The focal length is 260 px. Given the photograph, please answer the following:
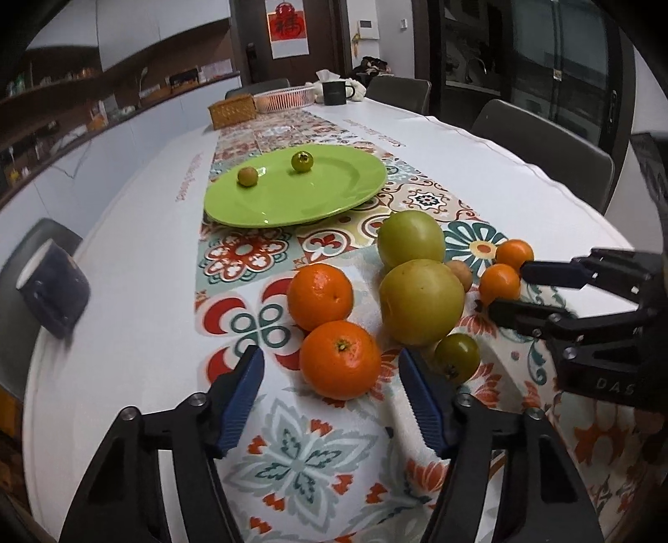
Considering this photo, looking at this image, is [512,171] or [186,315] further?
[512,171]

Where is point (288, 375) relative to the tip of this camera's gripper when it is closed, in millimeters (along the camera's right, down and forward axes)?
(-25, 19, 12)

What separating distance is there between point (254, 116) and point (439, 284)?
2.969ft

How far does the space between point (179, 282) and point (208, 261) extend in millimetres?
34

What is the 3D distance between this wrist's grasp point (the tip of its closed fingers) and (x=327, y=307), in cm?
2.3

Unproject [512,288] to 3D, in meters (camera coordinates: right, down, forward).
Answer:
(0.119, 0.003, 0.138)

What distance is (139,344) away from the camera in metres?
0.161

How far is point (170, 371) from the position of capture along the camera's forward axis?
146 mm

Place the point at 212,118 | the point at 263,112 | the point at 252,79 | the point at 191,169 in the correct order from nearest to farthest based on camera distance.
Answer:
the point at 191,169 < the point at 212,118 < the point at 263,112 < the point at 252,79

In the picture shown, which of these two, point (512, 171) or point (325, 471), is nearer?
point (325, 471)

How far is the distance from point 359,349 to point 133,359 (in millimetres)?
176

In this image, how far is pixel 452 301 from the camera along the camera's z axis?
122mm

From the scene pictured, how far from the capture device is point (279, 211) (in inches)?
9.94

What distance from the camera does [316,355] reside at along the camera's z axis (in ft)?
0.382

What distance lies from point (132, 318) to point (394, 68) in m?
2.384

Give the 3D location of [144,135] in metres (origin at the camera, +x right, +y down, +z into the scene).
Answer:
(-1.383, -1.098, 1.279)

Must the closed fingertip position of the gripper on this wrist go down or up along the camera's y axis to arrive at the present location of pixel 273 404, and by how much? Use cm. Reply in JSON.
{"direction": "down", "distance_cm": 3.3}

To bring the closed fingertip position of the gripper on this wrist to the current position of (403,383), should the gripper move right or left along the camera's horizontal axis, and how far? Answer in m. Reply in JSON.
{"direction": "right", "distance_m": 0.034}

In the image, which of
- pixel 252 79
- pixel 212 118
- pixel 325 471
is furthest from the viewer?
pixel 252 79

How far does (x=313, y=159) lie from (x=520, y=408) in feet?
1.199

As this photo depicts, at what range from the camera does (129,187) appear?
45.8 cm

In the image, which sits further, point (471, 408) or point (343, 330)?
point (343, 330)

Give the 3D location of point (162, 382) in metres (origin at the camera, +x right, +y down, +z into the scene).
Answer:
(-0.116, 0.068, 0.140)

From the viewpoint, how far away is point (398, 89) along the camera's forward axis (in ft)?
2.311

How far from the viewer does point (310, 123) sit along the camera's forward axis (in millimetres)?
561

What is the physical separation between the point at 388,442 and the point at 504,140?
2.040 ft

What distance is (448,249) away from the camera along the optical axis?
0.662 ft
